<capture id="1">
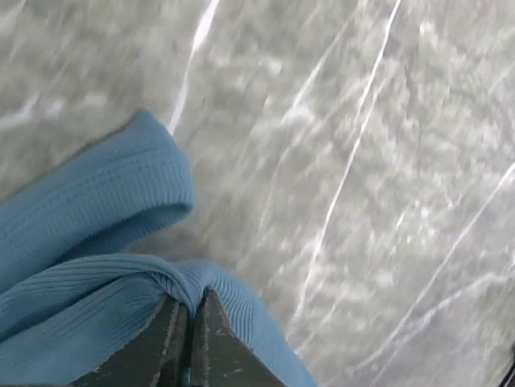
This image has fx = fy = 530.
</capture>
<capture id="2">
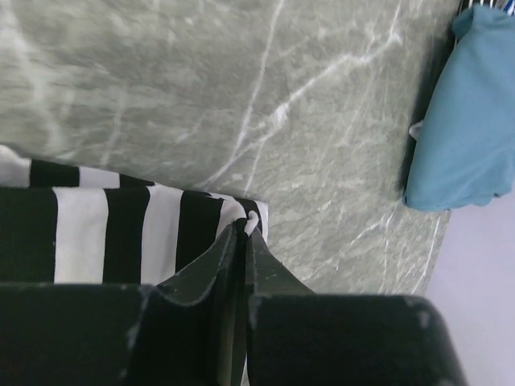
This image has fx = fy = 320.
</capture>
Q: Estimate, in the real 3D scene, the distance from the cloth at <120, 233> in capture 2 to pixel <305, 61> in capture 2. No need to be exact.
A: 17 centimetres.
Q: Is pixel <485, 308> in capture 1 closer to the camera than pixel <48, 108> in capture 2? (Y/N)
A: N.
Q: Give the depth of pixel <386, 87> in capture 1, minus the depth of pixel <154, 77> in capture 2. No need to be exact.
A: 10 centimetres.
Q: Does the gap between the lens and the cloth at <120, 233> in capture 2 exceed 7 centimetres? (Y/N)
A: Y.
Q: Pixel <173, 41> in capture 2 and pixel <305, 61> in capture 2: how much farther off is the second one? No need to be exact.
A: 6 centimetres.
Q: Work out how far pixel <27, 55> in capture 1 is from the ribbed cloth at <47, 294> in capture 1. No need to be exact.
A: 8 centimetres.
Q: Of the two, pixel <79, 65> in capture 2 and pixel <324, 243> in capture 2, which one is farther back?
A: Pixel <324, 243> in capture 2.
